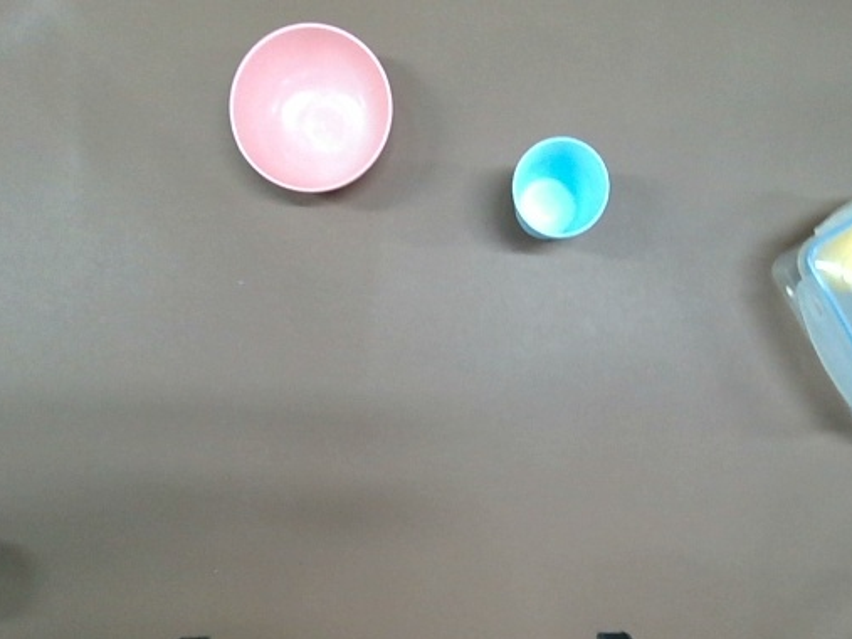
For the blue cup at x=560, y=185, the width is 8.3 centimeters.
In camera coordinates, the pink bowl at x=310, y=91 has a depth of 56.2 centimeters.
